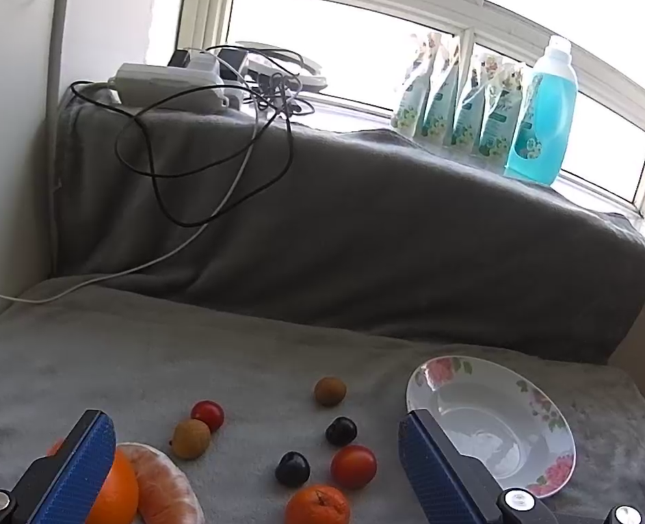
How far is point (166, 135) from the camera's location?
1.297 ft

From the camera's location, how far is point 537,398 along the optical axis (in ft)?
1.244

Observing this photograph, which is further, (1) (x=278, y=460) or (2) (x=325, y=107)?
(2) (x=325, y=107)

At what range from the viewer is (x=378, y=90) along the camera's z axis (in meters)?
1.148

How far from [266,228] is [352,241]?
0.094 meters

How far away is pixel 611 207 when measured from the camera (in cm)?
121.5

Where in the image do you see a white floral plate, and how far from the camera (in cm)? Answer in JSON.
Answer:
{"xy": [533, 401], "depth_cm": 37.9}

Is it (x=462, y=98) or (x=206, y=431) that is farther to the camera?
(x=462, y=98)

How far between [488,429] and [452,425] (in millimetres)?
42

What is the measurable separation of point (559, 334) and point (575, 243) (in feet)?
0.443

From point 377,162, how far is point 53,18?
384 millimetres

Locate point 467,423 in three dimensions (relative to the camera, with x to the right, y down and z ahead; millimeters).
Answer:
(142, 148, 363)

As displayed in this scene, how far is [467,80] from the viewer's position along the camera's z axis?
2.589 feet

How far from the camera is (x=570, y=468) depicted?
0.290 meters

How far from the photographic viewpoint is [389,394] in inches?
14.96

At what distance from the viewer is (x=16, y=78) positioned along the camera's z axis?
29.7cm

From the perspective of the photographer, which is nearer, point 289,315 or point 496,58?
point 289,315

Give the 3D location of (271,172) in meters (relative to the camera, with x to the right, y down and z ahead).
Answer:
(-0.050, -0.092, 0.419)
